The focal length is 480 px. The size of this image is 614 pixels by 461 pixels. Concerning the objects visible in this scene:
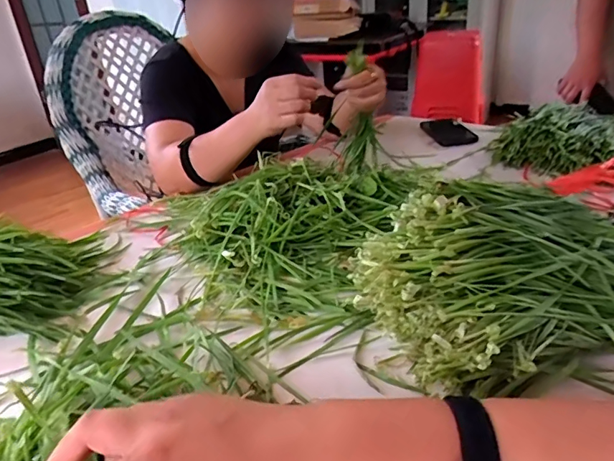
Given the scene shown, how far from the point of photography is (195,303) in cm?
54.9

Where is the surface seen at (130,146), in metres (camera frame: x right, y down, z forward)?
(-0.511, -0.242, 1.392)

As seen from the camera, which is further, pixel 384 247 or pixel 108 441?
pixel 384 247

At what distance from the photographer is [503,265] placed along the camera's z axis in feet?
1.38

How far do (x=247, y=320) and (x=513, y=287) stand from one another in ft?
0.88

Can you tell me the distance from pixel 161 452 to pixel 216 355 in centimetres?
21.9

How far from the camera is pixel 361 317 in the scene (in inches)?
20.19

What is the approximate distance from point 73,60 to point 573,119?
117.9cm

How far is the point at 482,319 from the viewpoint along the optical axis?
15.74 inches

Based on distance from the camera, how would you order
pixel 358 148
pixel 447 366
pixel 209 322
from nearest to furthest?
1. pixel 447 366
2. pixel 209 322
3. pixel 358 148

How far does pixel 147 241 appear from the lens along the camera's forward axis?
70.6 centimetres

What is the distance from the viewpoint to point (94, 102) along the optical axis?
1313 mm

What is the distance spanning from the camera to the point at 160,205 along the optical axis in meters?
0.82

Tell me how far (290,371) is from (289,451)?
189 millimetres

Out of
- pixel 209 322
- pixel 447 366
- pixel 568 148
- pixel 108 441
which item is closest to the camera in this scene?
pixel 108 441

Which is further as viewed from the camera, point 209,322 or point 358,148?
point 358,148

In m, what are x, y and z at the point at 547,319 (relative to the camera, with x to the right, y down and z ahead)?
(0.203, 0.075, 0.404)

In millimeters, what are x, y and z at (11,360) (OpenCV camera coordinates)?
(-299, 132, 486)

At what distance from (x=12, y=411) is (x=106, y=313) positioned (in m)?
0.14

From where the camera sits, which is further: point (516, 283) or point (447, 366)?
point (516, 283)

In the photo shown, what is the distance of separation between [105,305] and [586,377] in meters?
0.49

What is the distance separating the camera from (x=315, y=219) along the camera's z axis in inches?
25.75

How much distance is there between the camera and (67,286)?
57.3 cm
